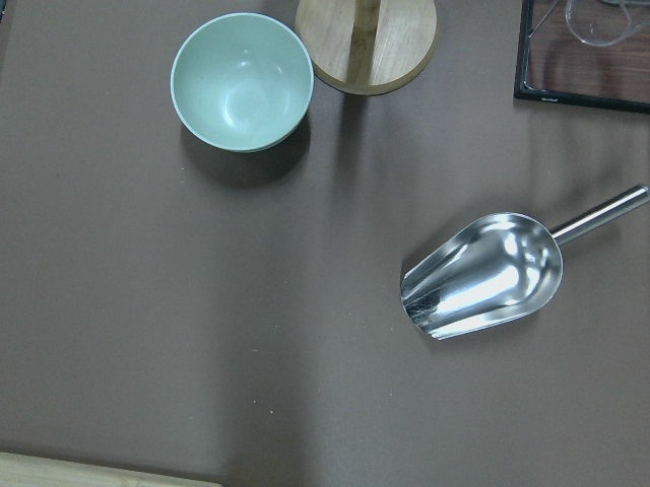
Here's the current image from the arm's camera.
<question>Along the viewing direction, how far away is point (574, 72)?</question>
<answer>47.9 cm</answer>
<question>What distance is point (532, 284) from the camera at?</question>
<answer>43.5 cm</answer>
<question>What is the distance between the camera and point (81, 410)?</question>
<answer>46.3 cm</answer>
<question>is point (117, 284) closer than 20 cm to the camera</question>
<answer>Nope</answer>
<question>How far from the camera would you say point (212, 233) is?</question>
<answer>47.9 cm</answer>
